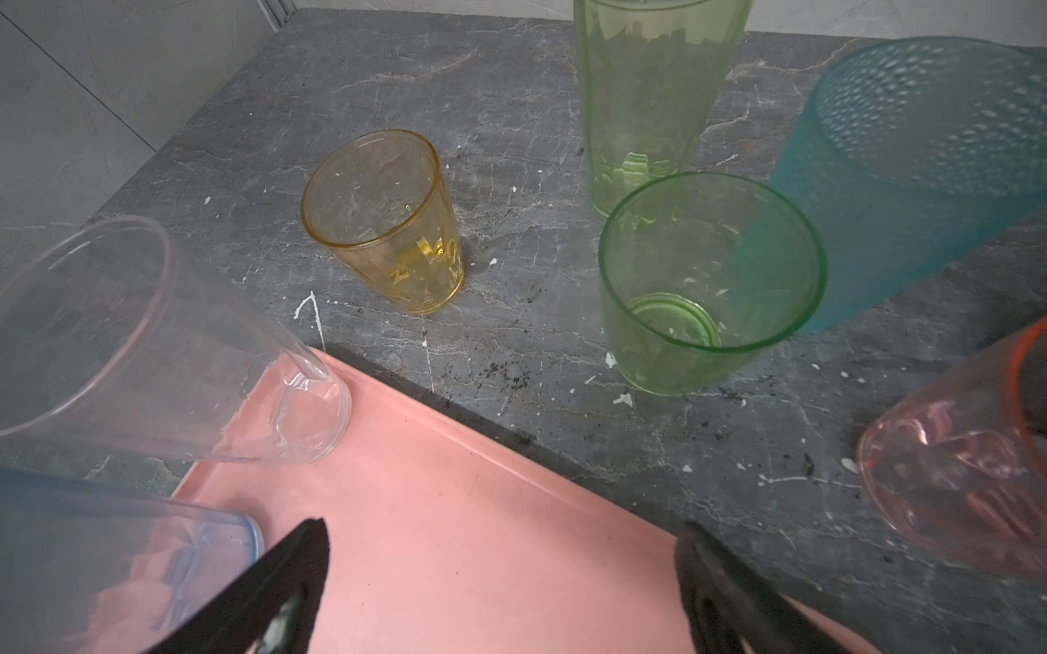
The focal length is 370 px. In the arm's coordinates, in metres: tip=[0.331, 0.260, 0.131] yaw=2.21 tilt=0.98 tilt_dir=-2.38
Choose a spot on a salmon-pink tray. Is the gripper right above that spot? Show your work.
Salmon-pink tray: pixel (481, 557)
Spot straight below the gripper: (537, 537)
Gap right in the image ≈ -0.031 m
Gap up in the image ≈ -0.008 m
Image right, in the arm's axes = (cos(yaw), sin(yaw)) = (cos(2.21), sin(2.21)) = (-0.597, 0.803)
Image up, in the arm's axes = (-sin(yaw), cos(yaw)) = (-0.803, -0.597)
Move = gap right × image right + gap up × image up = -0.031 × (-0.597, 0.803) + (-0.008) × (-0.803, -0.597) = (0.025, -0.020) m
Target = tip + move = (0.331, 0.260) + (0.025, -0.020) = (0.356, 0.240) m
Length of the move = √(0.025² + (-0.020)²) = 0.032 m
Lined up (within 0.02 m)? 0.032 ≥ 0.02, so no
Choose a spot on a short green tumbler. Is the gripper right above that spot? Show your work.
Short green tumbler: pixel (717, 219)
Spot straight below the gripper: (537, 537)
Gap right in the image ≈ 0.100 m
Gap up in the image ≈ 0.124 m
Image right, in the arm's axes = (cos(yaw), sin(yaw)) = (cos(2.21), sin(2.21)) = (-0.597, 0.803)
Image up, in the arm's axes = (-sin(yaw), cos(yaw)) = (-0.803, -0.597)
Move = gap right × image right + gap up × image up = 0.100 × (-0.597, 0.803) + 0.124 × (-0.803, -0.597) = (-0.159, 0.006) m
Target = tip + move = (0.331, 0.260) + (-0.159, 0.006) = (0.172, 0.266) m
Length of the move = √((-0.159)² + 0.006²) = 0.159 m
Lined up (within 0.02 m)? 0.159 ≥ 0.02, so no
